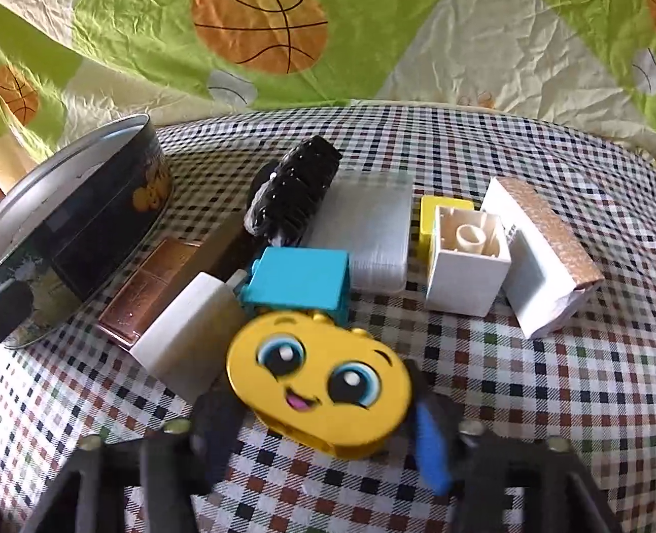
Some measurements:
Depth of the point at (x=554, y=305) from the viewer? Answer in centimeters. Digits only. 10.9
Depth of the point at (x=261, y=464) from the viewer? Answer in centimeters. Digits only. 10.2
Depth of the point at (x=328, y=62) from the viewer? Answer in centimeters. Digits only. 30.7
